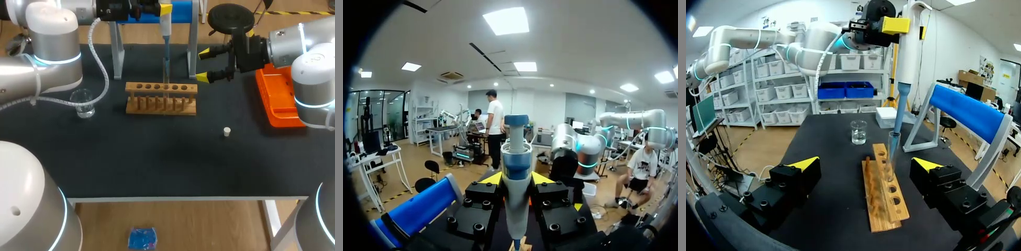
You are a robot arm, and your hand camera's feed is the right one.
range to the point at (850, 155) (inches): 18.4
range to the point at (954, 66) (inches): 84.7
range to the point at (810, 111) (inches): 87.6
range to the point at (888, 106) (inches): 77.1
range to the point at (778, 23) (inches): 62.9
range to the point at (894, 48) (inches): 59.0
